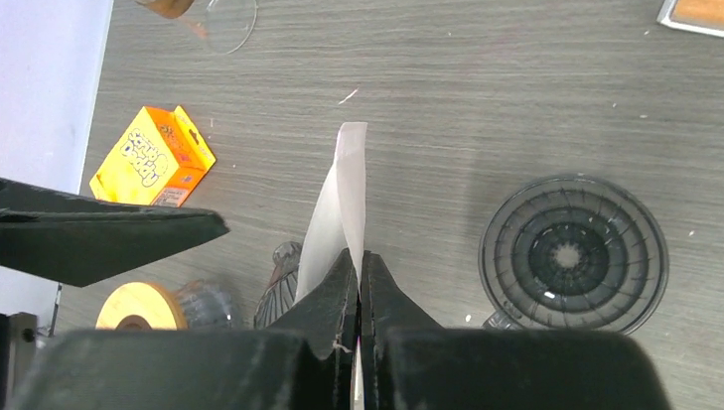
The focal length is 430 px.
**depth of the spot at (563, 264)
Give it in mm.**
The camera is 330 mm from the spot at (563, 264).

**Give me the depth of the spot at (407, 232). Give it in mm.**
The depth is 392 mm.

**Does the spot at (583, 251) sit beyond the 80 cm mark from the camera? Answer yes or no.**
No.

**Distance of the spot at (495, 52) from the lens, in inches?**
That's 14.6 in.

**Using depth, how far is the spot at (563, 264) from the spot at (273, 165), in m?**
0.303 m or so.

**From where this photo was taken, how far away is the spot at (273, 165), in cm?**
Depth: 47.0 cm.

